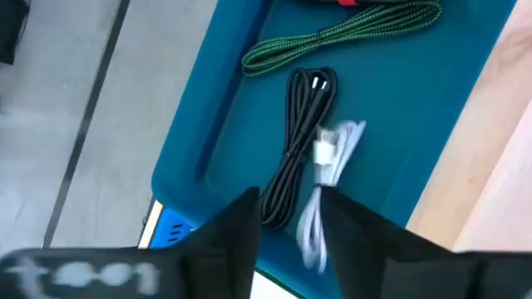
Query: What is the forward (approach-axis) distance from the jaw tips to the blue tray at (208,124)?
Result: ~15.1 centimeters
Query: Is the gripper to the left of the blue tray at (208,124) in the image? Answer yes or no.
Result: no
